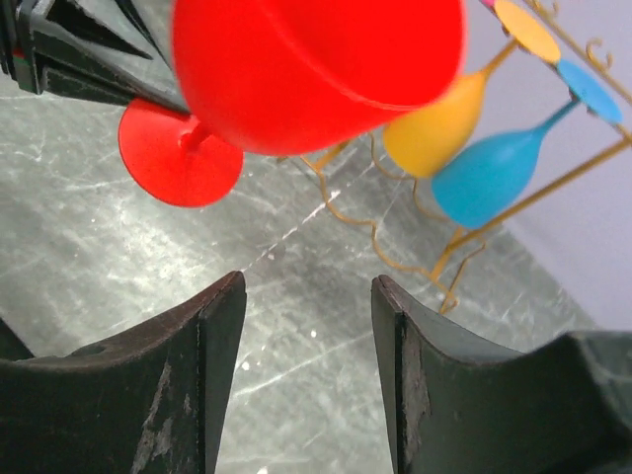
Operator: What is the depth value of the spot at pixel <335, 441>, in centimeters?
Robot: Roughly 43.5cm.
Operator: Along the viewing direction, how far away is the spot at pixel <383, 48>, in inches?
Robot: Approximately 5.8in.
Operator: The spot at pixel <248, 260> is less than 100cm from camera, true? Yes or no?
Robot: yes
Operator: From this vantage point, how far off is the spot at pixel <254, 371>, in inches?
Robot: Approximately 16.9in.
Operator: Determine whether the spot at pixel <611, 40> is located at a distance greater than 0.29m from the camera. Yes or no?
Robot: yes
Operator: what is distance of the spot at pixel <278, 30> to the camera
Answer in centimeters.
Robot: The spot at pixel <278, 30> sits about 8.6cm away.
